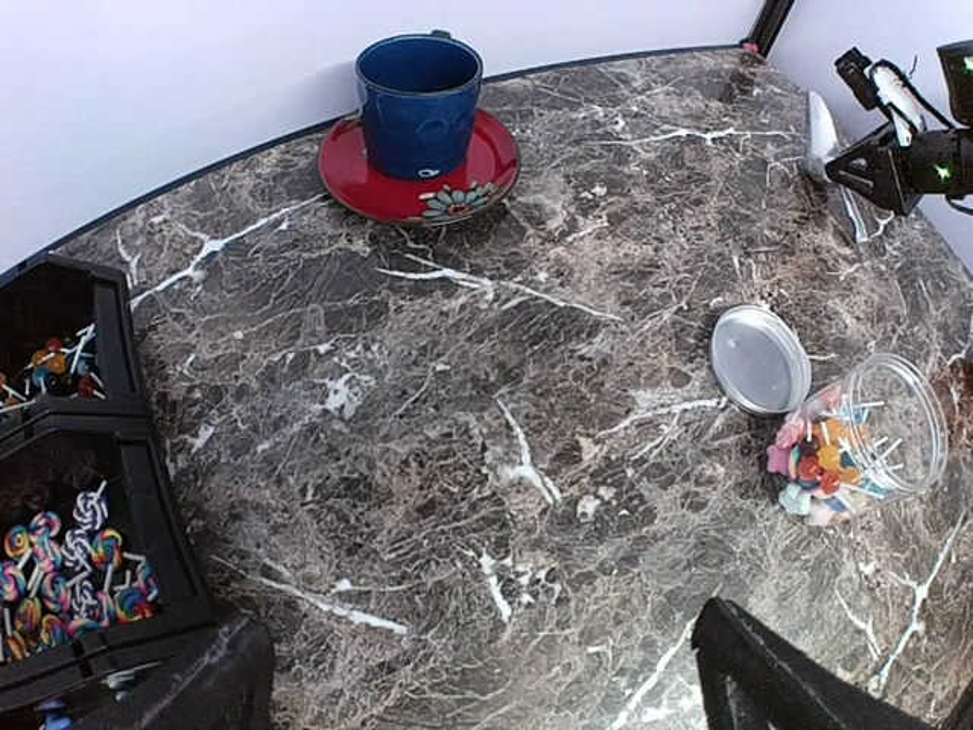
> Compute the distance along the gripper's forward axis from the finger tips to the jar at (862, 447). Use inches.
About 4.8 in, forward only.
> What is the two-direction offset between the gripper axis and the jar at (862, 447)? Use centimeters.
The gripper should go 20.0 cm to the right and 4.0 cm down.
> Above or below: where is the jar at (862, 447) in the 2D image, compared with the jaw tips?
In the 2D image, the jar at (862, 447) is above the jaw tips.
